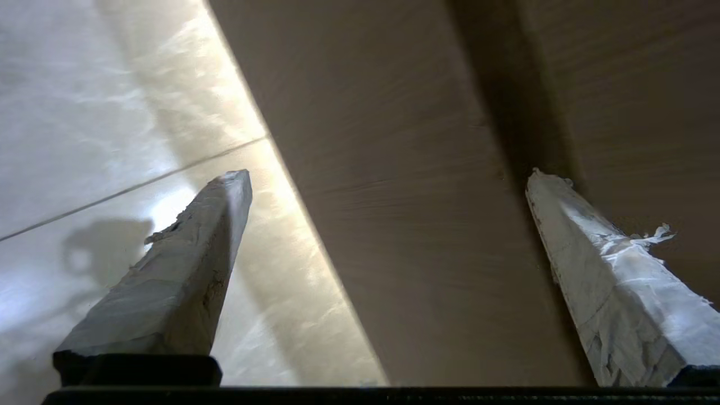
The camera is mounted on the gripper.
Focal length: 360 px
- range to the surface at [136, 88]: 49cm
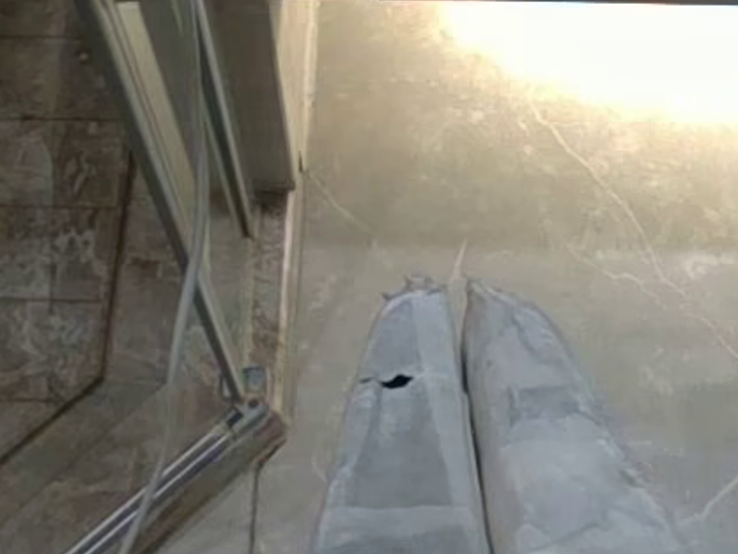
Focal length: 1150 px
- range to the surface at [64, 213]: 89cm
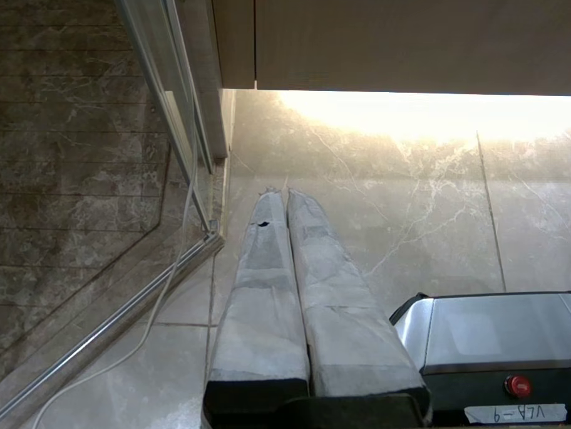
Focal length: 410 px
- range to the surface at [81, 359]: 68cm
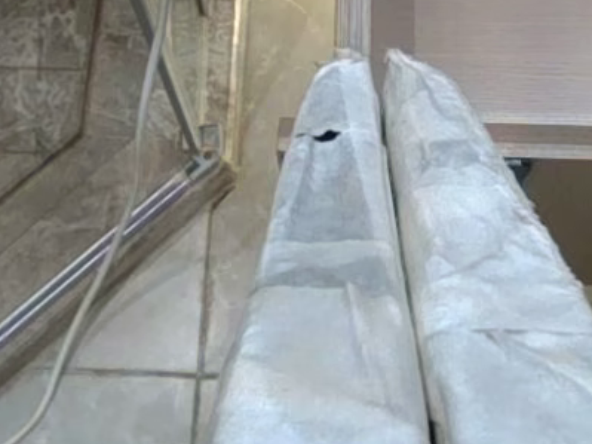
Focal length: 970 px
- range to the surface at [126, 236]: 78cm
